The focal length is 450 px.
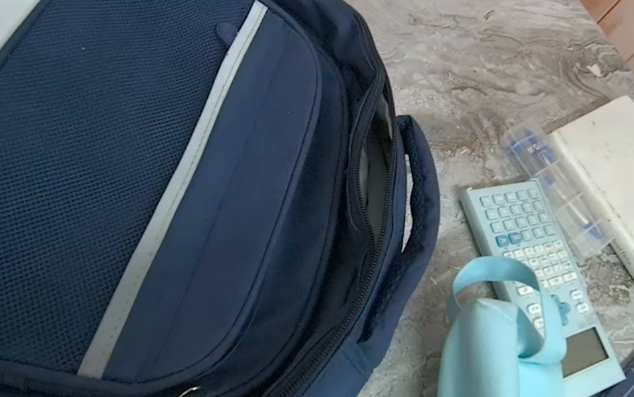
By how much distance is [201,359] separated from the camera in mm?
208

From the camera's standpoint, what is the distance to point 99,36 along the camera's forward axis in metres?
0.273

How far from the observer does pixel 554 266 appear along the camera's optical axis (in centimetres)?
33.7

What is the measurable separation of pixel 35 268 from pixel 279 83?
154mm

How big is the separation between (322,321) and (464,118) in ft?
0.819

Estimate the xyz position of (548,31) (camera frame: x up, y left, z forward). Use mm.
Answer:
(183, -275, 499)

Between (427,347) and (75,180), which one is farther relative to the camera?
(427,347)

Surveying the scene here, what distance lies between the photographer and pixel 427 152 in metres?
0.277

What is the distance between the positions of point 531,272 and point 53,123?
0.278 meters

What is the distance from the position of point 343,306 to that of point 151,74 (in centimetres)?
16.3

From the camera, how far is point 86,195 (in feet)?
0.765

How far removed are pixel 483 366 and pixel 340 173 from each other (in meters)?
0.126

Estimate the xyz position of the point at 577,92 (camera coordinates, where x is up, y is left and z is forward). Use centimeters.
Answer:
(11.1, -29.2, 46.6)

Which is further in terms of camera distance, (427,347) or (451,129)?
(451,129)

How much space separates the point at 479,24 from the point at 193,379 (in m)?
0.427

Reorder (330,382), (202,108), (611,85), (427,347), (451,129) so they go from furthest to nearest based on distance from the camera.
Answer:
(611,85) → (451,129) → (427,347) → (202,108) → (330,382)

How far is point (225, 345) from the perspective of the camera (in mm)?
212

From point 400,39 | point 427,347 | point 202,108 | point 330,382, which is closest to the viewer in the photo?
point 330,382

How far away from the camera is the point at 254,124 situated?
0.874ft

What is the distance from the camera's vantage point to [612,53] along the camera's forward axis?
0.522 metres

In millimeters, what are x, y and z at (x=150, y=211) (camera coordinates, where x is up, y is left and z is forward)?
(-6, 80, 236)

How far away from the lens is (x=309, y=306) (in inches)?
9.33

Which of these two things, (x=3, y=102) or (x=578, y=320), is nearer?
(x=3, y=102)
